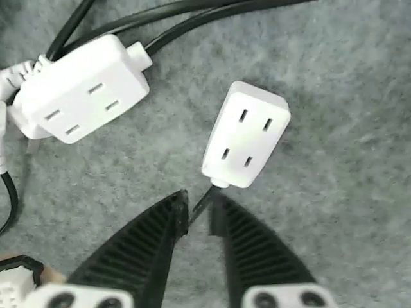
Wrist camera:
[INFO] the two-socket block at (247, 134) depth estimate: 13.9 centimetres
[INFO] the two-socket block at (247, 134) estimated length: 5.7 centimetres
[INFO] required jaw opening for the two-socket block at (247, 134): 3.1 centimetres
